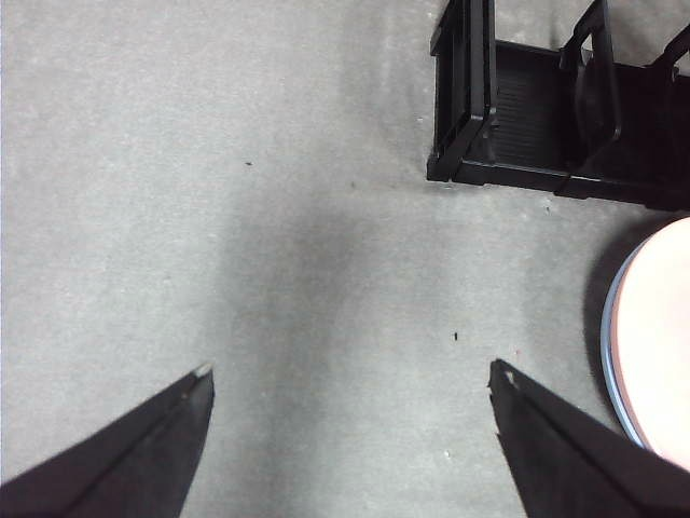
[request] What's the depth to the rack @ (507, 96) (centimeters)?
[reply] That's 38.0 centimeters.
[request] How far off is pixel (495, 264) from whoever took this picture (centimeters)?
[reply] I'd say 34.5 centimeters.
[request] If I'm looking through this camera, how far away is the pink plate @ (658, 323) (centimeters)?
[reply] Approximately 35.3 centimeters.
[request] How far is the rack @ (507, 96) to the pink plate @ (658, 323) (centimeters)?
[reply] My estimate is 20.0 centimeters.
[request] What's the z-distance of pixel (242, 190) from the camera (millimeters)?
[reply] Somewhere near 329 millimeters.
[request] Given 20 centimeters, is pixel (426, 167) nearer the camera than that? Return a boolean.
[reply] False
